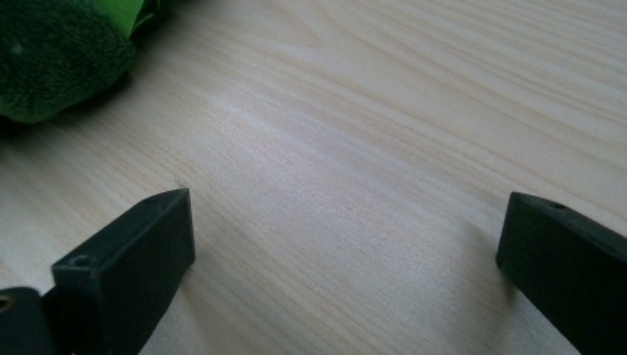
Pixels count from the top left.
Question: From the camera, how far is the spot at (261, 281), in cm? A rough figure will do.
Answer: 9 cm

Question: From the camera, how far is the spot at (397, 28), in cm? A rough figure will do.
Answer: 15 cm

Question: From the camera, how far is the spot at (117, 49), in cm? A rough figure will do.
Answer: 11 cm

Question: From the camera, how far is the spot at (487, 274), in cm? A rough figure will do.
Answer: 10 cm

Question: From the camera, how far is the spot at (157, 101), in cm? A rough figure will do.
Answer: 13 cm

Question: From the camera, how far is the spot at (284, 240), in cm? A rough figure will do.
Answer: 10 cm

